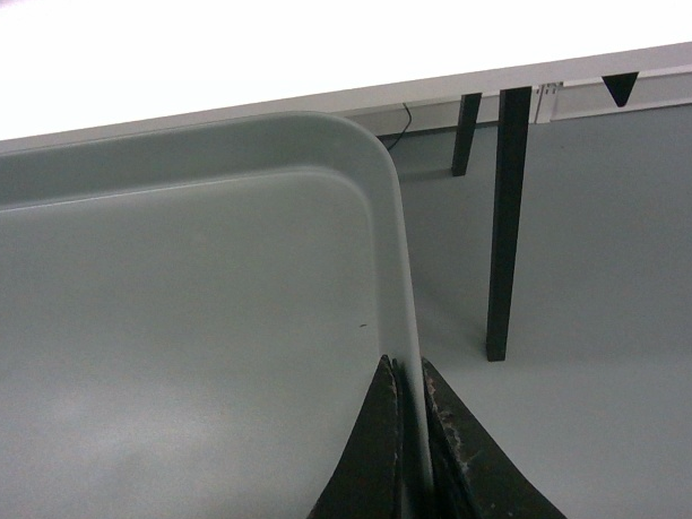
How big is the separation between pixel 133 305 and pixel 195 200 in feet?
0.128

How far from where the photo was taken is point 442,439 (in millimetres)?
72

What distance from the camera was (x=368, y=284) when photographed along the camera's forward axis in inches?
5.10

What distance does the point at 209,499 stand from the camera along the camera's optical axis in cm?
9.5

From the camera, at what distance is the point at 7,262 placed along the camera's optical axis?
0.150 metres

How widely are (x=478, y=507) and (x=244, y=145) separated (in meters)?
0.122

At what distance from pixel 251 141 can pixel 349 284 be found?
0.058m

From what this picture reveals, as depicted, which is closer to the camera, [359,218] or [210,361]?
[210,361]

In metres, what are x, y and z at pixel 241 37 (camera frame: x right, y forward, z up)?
(-0.102, 0.451, 0.218)

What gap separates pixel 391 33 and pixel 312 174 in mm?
327

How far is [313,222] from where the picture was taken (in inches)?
5.33

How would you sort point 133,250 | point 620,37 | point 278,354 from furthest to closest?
point 620,37 > point 133,250 > point 278,354

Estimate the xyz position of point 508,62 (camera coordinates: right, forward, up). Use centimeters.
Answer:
(13.2, 36.6, 16.0)

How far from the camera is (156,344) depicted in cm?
11.9

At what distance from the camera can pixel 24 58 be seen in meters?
0.493

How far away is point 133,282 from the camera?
0.132 metres

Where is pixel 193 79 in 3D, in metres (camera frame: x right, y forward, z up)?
(-0.138, 0.419, 0.164)

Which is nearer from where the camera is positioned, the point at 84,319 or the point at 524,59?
the point at 84,319

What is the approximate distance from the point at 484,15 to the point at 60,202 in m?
0.395

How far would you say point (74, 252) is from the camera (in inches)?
5.60

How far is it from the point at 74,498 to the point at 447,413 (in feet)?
0.277

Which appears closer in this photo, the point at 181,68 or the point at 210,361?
the point at 210,361

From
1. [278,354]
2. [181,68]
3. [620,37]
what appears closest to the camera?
[278,354]
